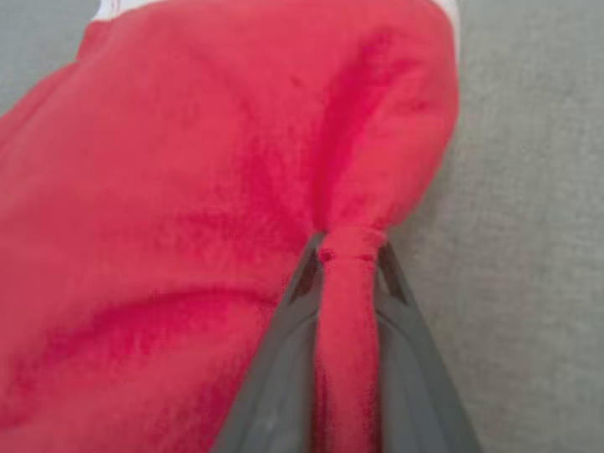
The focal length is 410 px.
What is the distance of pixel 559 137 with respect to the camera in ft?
0.39

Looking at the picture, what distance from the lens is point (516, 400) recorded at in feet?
0.30

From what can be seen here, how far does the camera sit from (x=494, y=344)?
3.92 inches

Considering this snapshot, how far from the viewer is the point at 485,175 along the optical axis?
0.399 ft

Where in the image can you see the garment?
[160, 193]

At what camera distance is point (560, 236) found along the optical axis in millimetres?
105

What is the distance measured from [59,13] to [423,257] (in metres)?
0.28

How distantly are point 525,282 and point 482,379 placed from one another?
1.12 inches

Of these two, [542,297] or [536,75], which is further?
[536,75]

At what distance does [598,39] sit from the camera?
0.436ft

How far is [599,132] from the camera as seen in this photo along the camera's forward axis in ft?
0.38

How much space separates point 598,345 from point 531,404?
22 millimetres

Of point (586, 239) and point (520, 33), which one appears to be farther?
point (520, 33)

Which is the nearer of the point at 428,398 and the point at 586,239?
the point at 428,398

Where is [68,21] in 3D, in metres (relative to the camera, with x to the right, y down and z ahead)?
(-0.137, -0.121, 0.262)

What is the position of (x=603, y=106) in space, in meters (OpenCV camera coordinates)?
(0.096, -0.039, 0.119)

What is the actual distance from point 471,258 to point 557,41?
0.09 metres

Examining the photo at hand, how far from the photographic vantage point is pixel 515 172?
11.9cm
